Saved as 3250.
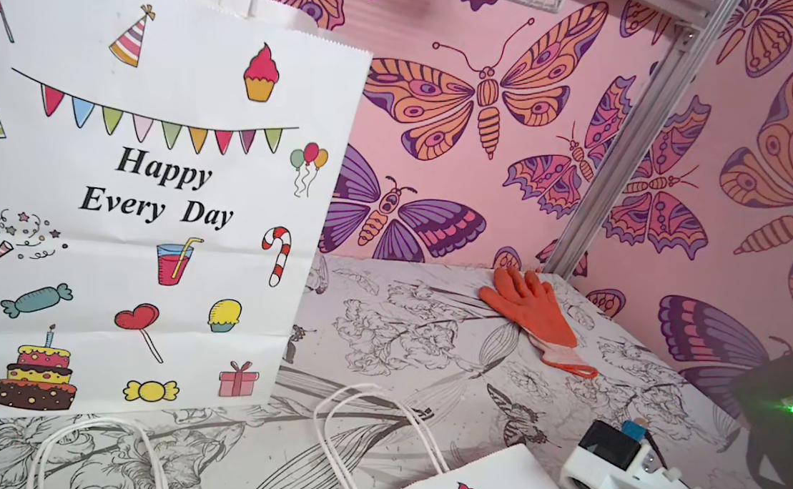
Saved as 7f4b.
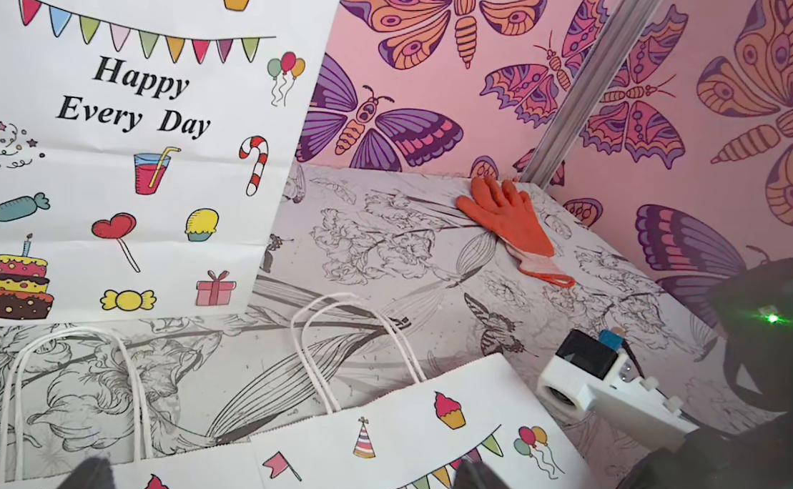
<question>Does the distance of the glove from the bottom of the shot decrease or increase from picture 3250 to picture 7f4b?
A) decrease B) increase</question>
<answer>B</answer>
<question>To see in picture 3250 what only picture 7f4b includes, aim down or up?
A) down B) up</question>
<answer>A</answer>
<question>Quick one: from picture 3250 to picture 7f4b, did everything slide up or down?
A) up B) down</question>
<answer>A</answer>
